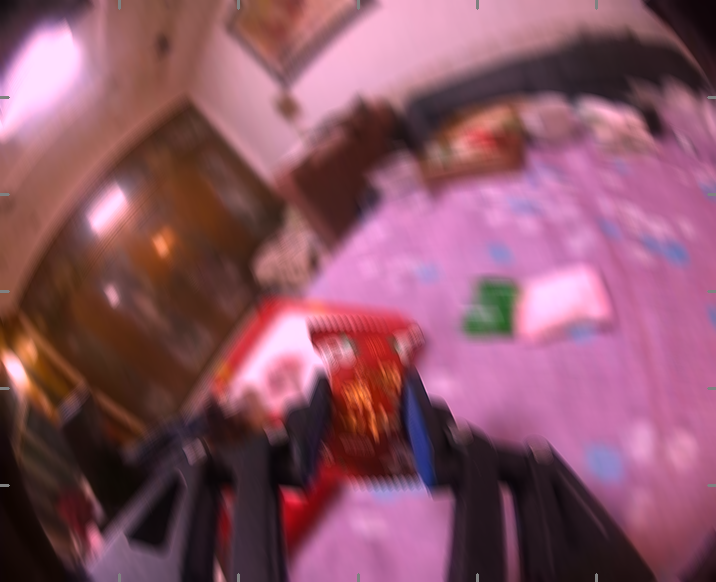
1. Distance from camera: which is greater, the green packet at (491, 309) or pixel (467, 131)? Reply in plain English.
From the camera's viewpoint, the farther of the green packet at (491, 309) and pixel (467, 131) is pixel (467, 131).
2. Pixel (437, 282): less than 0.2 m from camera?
No
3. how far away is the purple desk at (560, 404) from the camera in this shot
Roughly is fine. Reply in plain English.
The range from the camera to the purple desk at (560, 404) is 0.12 m.
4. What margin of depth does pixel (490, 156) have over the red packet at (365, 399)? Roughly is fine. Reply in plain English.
The additional distance from the camera to pixel (490, 156), beyond the red packet at (365, 399), is 0.21 m.
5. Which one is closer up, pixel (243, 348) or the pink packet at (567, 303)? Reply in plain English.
Of pixel (243, 348) and the pink packet at (567, 303), the camera is closer to the pink packet at (567, 303).
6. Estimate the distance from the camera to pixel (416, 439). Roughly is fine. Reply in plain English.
The picture puts pixel (416, 439) at a depth of 0.08 m.
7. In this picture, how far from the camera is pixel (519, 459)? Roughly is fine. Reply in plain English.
The camera is separated from pixel (519, 459) by 0.06 m.
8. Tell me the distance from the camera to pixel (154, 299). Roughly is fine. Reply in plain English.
The camera sees pixel (154, 299) at a depth of 2.42 m.
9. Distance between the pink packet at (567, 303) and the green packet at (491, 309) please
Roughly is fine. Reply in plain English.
In the real scene, the pink packet at (567, 303) and the green packet at (491, 309) are separated by 0.06 m, point to point.
